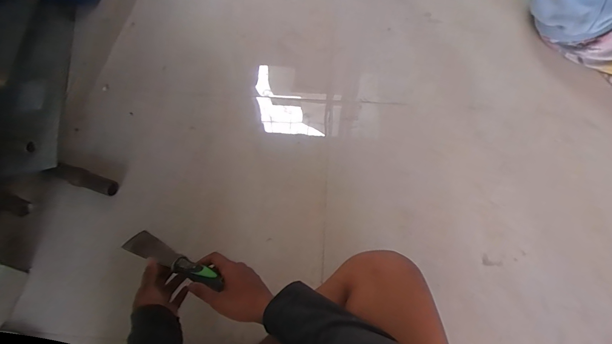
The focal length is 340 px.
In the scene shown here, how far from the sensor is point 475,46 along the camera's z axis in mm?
1024

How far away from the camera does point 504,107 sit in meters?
0.913

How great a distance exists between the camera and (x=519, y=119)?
891 millimetres

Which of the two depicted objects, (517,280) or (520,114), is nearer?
(517,280)

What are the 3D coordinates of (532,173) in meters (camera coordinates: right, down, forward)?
(0.532, 0.003, 0.795)

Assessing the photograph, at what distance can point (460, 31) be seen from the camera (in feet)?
3.434

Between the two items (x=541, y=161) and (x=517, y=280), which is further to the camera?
(x=541, y=161)

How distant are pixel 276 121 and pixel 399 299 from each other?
54.5 centimetres

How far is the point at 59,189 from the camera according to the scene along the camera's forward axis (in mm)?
718

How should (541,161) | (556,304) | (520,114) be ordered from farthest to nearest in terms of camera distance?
1. (520,114)
2. (541,161)
3. (556,304)

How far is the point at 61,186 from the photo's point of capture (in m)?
0.727

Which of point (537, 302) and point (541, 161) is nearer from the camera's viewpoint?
point (537, 302)

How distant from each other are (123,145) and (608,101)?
1.363 meters

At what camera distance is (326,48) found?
103.3 cm

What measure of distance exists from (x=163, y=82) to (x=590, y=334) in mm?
1160

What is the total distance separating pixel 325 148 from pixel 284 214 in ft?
0.653

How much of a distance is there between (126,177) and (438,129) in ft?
2.519

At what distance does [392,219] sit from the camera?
29.41 inches

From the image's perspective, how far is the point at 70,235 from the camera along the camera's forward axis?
705mm

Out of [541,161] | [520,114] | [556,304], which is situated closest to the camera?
[556,304]

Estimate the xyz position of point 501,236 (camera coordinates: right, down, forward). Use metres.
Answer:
(0.416, 0.137, 0.718)

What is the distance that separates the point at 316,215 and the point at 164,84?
0.623m

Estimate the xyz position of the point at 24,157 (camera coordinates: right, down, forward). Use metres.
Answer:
(-0.558, -0.029, 0.670)
